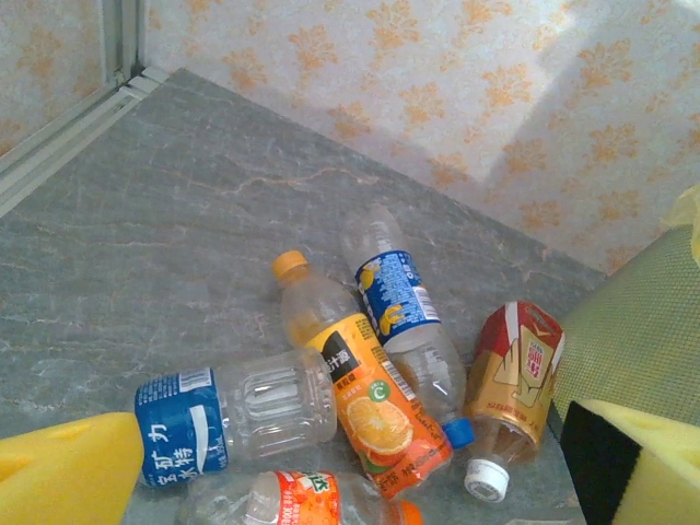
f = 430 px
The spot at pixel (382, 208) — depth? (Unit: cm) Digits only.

42.8

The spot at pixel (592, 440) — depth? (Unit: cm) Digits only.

8.2

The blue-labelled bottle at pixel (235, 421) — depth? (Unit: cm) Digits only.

25.7

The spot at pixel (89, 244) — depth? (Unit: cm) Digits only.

35.6

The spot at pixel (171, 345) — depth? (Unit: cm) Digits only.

33.3

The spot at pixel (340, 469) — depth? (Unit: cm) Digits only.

32.3

